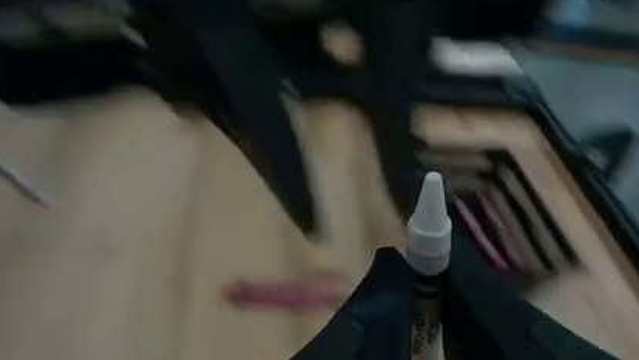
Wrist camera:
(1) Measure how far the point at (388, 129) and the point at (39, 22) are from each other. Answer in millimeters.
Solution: 100 mm
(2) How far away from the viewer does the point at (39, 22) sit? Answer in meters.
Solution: 0.147 m
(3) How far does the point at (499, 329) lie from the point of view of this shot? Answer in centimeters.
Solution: 6.8 cm
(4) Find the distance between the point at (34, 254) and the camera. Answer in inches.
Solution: 15.2 in
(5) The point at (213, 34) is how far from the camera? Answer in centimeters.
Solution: 12.8 cm
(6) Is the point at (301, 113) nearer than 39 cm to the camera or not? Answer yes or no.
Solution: no
